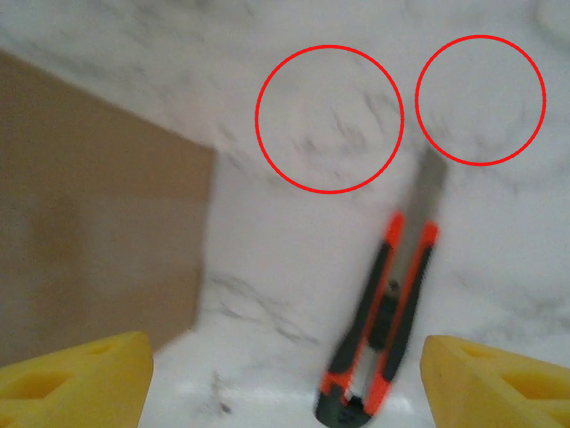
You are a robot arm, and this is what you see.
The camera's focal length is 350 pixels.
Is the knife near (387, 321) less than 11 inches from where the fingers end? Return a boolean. true
